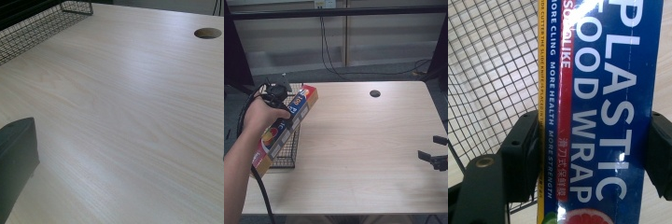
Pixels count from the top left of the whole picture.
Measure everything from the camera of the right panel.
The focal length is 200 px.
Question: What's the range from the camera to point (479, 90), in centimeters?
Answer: 27 centimetres or so.

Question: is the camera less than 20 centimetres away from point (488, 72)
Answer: No

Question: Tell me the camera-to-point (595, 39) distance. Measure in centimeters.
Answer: Depth: 7 centimetres.

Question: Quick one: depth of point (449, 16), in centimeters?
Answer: 26 centimetres, roughly.

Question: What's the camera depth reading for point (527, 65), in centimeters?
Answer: Point (527, 65) sits about 26 centimetres away.

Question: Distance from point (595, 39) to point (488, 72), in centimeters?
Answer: 22 centimetres

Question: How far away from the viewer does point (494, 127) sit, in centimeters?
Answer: I'd estimate 27 centimetres.

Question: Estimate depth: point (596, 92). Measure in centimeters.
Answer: It's about 7 centimetres away.

